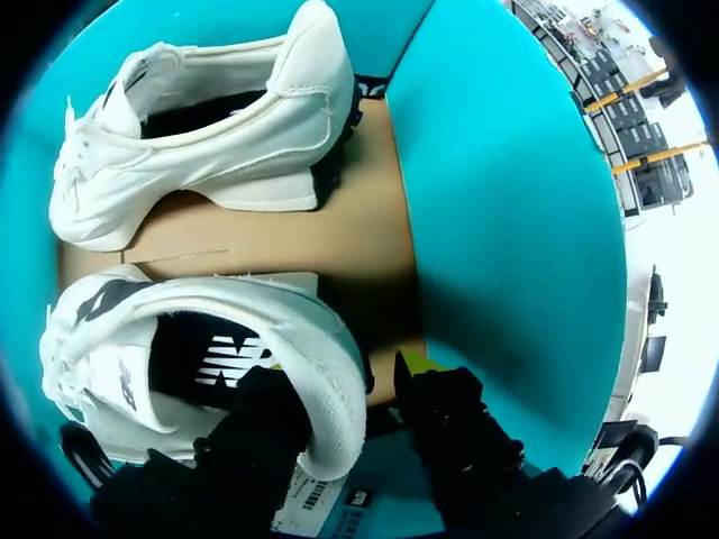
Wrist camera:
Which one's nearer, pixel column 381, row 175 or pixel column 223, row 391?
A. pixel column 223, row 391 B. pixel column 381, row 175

A

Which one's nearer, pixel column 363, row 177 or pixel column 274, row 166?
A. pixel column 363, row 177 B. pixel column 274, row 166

B

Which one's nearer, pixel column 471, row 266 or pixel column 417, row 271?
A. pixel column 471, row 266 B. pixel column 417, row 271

A

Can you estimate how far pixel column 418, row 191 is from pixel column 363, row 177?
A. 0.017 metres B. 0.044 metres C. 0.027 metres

B

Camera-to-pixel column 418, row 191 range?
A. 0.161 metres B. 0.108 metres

A

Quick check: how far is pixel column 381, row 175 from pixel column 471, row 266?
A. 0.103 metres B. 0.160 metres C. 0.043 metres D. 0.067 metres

A

